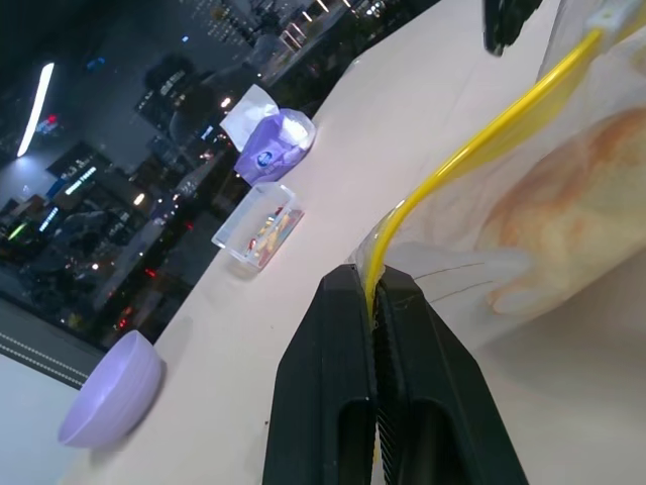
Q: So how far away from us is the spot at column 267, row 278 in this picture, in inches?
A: I'd say 17.2 in.
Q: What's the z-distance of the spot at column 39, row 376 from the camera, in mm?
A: Maybe 671 mm.
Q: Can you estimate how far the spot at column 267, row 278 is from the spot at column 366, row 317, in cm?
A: About 37.2 cm apart.
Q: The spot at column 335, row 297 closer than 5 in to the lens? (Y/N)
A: Y
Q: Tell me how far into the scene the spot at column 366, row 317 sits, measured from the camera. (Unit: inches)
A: The camera is 2.8 in from the spot at column 366, row 317.
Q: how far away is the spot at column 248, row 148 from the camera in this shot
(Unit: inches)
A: It's roughly 21.7 in from the lens.
